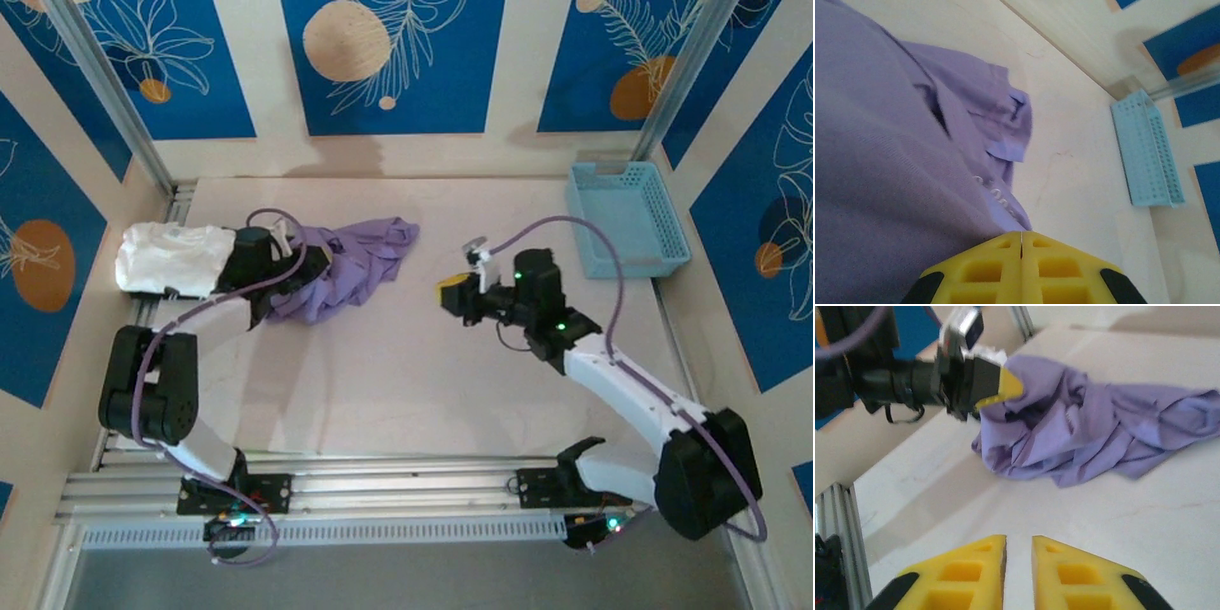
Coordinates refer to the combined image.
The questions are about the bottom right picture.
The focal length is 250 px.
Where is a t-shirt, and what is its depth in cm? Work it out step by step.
Pixel: (1087, 426)
Edge pixels: (981, 409), (1184, 447)
Apparent span = √((1184 − 981)² + (447 − 409)²) = 207 px
True span ≈ 26.0 cm
Depth = focal length × true span ÷ apparent span = 250 × 26.0 ÷ 207 = 31.4 cm
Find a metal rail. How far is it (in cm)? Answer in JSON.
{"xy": [837, 527], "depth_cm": 53.4}
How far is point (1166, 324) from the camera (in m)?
0.482
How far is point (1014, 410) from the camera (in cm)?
34.0
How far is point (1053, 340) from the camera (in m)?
0.669
